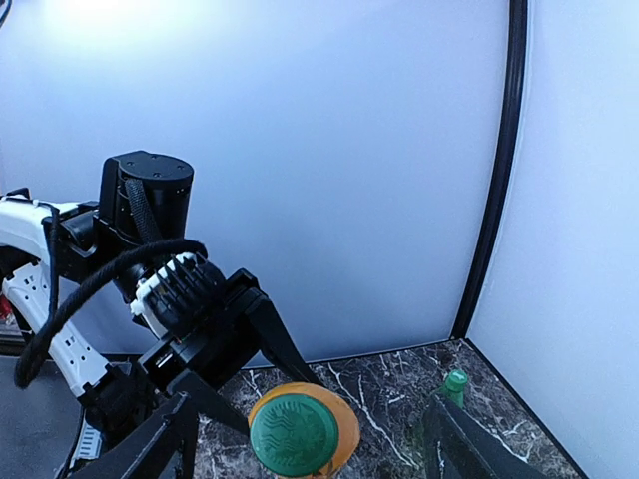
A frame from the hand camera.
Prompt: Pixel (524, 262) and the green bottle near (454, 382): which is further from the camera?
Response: Pixel (524, 262)

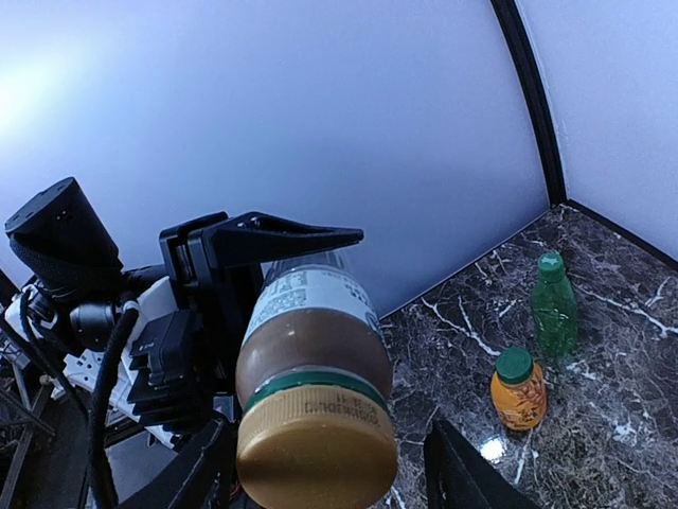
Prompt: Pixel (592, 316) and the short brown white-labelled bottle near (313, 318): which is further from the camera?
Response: Pixel (592, 316)

